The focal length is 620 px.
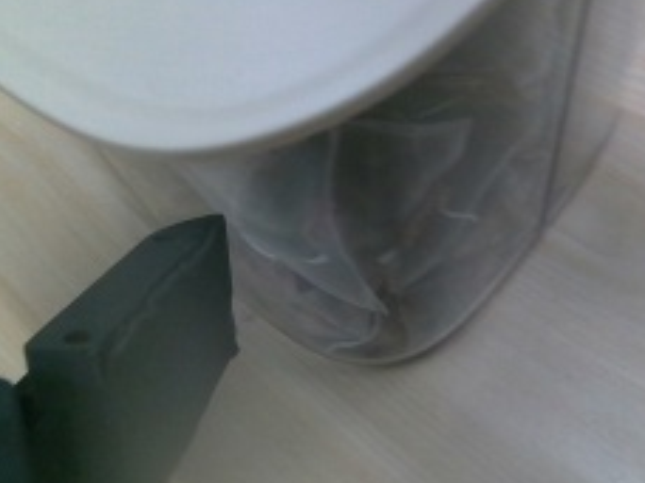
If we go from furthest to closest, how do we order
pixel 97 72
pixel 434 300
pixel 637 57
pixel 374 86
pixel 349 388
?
1. pixel 637 57
2. pixel 349 388
3. pixel 434 300
4. pixel 97 72
5. pixel 374 86

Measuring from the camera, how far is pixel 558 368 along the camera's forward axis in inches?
6.54

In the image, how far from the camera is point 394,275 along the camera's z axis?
13.5cm

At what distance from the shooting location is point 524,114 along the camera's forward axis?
0.123m

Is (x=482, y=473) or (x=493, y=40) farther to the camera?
(x=482, y=473)

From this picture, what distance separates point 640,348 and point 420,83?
0.377 ft

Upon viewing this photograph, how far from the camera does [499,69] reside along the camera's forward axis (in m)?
0.105

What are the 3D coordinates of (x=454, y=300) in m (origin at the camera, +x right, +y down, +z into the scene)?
(0.035, 0.016, 0.159)

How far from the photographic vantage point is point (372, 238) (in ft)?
0.402

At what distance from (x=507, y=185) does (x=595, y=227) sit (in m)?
0.066

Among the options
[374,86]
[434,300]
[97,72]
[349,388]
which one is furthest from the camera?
[349,388]

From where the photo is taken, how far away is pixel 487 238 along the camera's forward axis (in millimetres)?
149

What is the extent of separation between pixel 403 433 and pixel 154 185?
0.128 m

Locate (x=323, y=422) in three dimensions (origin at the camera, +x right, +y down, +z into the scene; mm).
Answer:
(1, 49, 173)

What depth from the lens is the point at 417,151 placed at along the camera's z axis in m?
0.108

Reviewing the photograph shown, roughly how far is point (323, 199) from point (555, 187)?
9.5cm

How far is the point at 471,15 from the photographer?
84 millimetres

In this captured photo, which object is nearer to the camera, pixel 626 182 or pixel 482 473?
pixel 482 473

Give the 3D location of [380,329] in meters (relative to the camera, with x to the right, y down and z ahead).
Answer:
(0.015, 0.022, 0.156)

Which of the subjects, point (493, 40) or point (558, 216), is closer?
point (493, 40)

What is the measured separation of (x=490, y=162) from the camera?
0.409 feet

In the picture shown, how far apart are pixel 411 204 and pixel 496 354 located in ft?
0.242

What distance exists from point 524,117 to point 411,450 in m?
0.093
